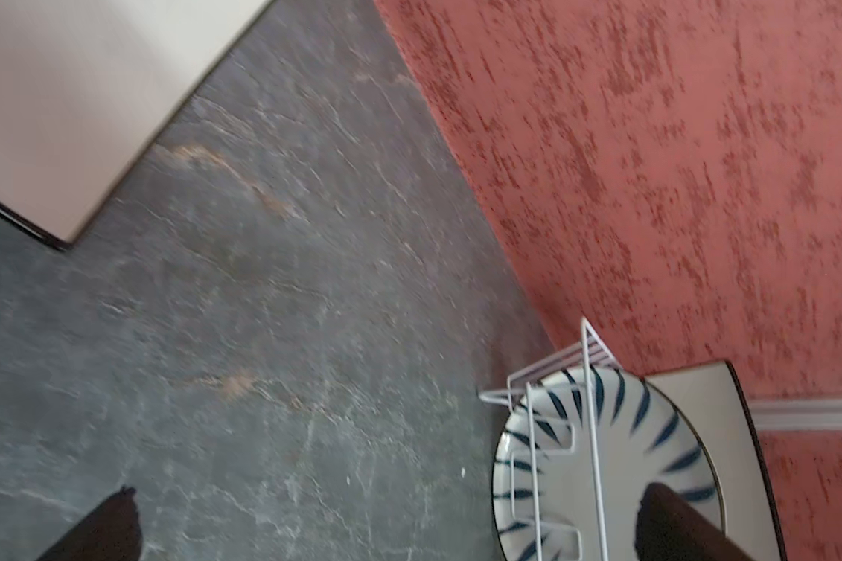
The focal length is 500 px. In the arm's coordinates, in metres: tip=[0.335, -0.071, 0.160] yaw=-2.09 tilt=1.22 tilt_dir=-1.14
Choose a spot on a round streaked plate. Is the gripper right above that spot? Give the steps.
Round streaked plate: pixel (649, 441)
Going straight down, the gripper lands at: (1, 497)
Offset right in the image ≈ 0.401 m
Offset up in the image ≈ 0.021 m
Image right, in the arm's axes = (cos(yaw), sin(yaw)) = (cos(-2.09), sin(-2.09)) = (-0.496, -0.868)
Image up, in the arm's axes = (-sin(yaw), cos(yaw)) = (0.868, -0.496)
Move = offset right × image right + offset up × image up = 0.401 × (-0.496, -0.868) + 0.021 × (0.868, -0.496) = (-0.181, -0.358) m
New position = tip + move = (0.335, -0.071) + (-0.181, -0.358) = (0.154, -0.429) m
Length of the move = √((-0.181)² + (-0.358)²) = 0.401 m
Lined up (within 0.02 m)? 0.401 ≥ 0.02, so no
